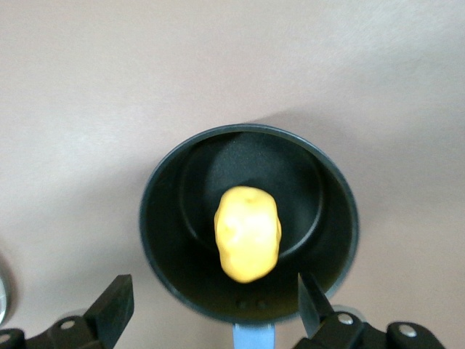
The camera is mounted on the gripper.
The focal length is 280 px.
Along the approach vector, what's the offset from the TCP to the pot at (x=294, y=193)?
Close to 0.128 m.

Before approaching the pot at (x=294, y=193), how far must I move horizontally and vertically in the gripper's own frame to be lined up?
It's 0.074 m to the right and 0.027 m up.

